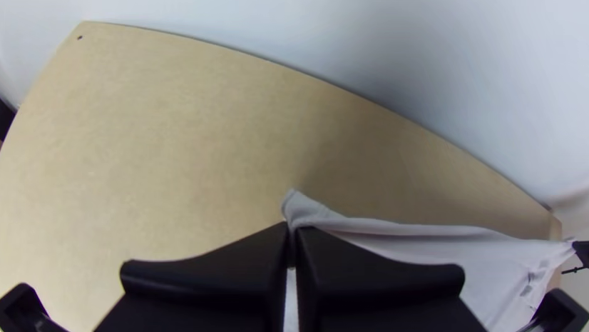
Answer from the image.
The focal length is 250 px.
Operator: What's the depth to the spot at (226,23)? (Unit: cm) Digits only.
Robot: 19.2
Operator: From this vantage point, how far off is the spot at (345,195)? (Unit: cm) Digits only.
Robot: 19.2
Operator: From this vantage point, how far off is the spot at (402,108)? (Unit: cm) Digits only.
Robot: 26.3
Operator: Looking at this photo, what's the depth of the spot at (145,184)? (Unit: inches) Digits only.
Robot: 5.8
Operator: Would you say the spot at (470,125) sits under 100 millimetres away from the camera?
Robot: No.
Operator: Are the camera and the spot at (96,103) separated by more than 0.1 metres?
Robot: Yes.
